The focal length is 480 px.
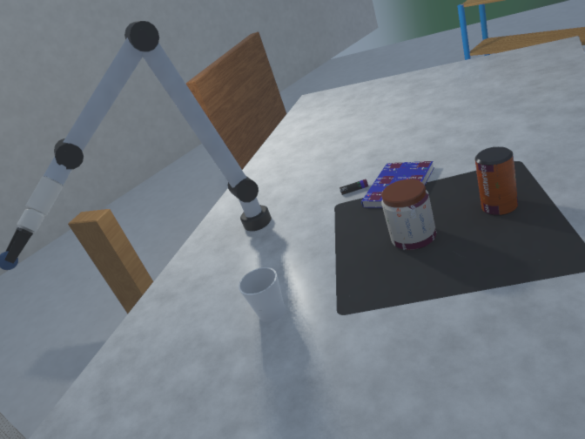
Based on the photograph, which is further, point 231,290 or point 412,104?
point 412,104

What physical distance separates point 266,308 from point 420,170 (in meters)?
0.535

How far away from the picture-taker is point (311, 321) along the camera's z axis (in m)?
0.871

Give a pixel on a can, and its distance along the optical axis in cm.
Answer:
(496,180), 91.1 cm

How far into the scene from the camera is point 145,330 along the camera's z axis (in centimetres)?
100.3

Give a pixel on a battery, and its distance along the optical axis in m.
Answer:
[353,186], 1.202 m

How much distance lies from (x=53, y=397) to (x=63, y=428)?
1491 mm

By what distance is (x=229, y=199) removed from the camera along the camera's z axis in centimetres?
140.7

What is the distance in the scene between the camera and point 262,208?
121.9cm

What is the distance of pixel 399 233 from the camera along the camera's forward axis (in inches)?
36.69

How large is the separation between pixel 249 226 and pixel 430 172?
0.461 meters

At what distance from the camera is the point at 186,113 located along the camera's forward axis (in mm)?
1038

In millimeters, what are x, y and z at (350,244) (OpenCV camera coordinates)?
(124, 53, 1031)

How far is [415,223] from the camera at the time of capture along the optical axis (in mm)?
910

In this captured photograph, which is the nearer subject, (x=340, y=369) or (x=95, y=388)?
(x=340, y=369)

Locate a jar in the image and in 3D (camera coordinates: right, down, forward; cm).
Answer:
[408,214], at (21.7, -0.9, 90.0)

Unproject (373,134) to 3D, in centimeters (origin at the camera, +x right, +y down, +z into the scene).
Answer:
(24.8, -25.9, 146.5)

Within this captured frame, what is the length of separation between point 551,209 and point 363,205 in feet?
1.266

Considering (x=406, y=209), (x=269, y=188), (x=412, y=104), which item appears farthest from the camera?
(x=412, y=104)

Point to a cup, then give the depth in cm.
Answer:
(266,299), 86.5 cm

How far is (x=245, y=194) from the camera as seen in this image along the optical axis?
45.46 inches
